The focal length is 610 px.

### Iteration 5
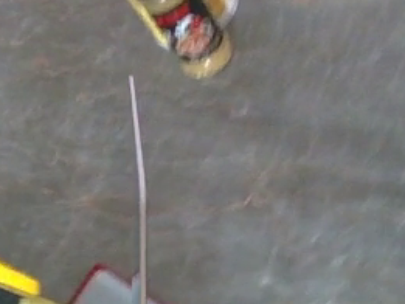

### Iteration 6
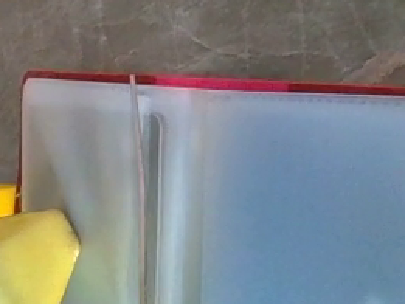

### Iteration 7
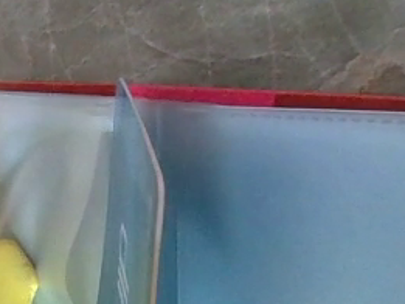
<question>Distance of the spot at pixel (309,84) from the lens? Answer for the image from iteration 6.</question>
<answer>Approximately 126 mm.</answer>

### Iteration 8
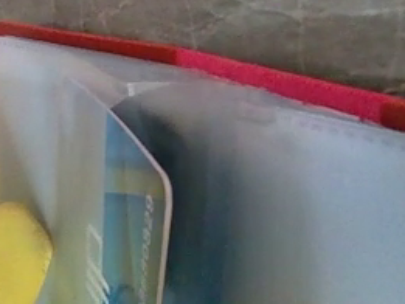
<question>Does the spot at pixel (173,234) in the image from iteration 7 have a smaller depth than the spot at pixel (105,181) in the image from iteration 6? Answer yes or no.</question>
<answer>Yes.</answer>
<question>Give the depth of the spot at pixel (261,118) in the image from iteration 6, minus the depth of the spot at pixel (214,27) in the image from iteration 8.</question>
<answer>22 mm.</answer>
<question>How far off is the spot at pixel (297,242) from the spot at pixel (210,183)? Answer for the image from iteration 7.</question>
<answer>Approximately 19 mm.</answer>
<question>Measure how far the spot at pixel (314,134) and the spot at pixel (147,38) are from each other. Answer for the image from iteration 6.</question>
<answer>Approximately 64 mm.</answer>
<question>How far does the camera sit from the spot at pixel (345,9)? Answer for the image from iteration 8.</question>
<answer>Approximately 83 mm.</answer>
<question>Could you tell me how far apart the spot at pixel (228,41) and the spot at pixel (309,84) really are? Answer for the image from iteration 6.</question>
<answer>Approximately 24 mm.</answer>
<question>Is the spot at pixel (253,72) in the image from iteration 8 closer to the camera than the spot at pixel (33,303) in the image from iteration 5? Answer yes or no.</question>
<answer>Yes.</answer>
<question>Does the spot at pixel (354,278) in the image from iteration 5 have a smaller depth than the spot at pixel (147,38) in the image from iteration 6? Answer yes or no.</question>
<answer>No.</answer>
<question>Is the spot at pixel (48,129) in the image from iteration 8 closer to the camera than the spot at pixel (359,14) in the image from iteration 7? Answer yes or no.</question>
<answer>No.</answer>
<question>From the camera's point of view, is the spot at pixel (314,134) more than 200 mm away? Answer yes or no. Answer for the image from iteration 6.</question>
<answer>No.</answer>
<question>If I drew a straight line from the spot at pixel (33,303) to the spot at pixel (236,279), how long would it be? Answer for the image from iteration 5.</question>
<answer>Approximately 114 mm.</answer>
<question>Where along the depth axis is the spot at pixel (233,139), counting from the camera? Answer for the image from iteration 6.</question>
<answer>Approximately 128 mm.</answer>
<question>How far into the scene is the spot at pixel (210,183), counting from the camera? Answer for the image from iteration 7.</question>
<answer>Approximately 104 mm.</answer>
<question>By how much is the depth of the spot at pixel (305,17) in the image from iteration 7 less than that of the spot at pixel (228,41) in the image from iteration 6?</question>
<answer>42 mm.</answer>
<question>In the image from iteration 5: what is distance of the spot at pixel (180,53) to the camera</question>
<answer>Approximately 420 mm.</answer>
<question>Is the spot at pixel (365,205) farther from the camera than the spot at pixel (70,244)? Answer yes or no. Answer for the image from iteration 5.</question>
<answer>No.</answer>
